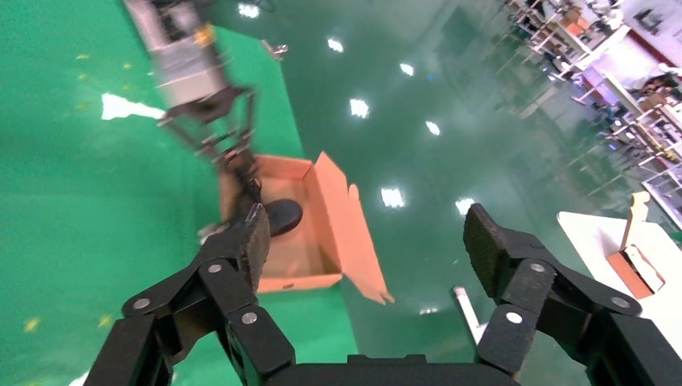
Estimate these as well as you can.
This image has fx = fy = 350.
1. Is the surface at [137, 85] at less than 48 cm from the camera?
No.
2. The surface at [67, 45] to the surface at [59, 154], how far? No need to be exact.
23 cm.
3. Which sits further from the lens, the surface at [59, 154] or the surface at [297, 182]?
The surface at [297, 182].
4. What's the camera depth reading for the surface at [67, 45]? No need to be exact.
58 cm.
5. Estimate how far from the lens the surface at [231, 42] is. No need to be exact.
85 cm.
6. Which one is more in the foreground, the surface at [39, 164] or the surface at [238, 60]?
The surface at [39, 164].
7. what is distance between the surface at [137, 85] and the surface at [231, 42]
No need to be exact.
31 cm.
